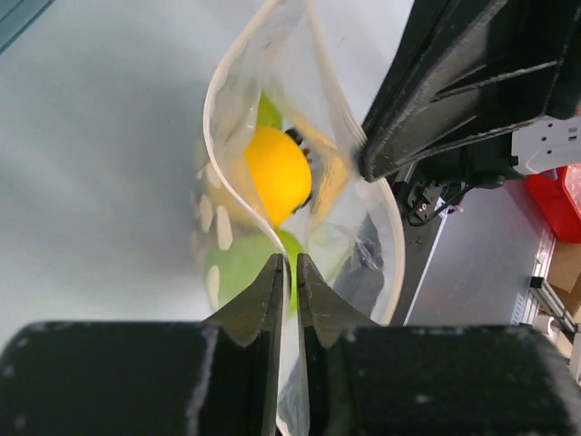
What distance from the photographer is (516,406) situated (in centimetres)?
3.0

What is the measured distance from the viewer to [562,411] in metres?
0.030

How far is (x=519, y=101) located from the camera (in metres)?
0.147

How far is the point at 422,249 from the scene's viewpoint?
0.586 m

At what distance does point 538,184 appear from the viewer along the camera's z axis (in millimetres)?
787

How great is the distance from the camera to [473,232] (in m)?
0.681

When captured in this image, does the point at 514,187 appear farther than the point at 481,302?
Yes

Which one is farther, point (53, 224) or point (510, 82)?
point (53, 224)

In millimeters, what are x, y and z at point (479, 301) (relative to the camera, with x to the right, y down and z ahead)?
(365, 157, 691)

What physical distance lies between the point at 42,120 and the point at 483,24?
1.079 ft

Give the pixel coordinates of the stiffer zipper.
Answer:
[208, 118]

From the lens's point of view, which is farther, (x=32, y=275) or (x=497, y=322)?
(x=497, y=322)

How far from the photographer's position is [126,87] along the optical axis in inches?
13.18

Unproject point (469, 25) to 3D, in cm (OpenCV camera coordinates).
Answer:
(5.9, -6.6, 11.8)

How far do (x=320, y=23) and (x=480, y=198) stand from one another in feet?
1.508

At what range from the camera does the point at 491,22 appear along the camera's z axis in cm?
12.6

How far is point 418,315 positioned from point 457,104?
500 mm

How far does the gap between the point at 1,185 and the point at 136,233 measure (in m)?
0.109
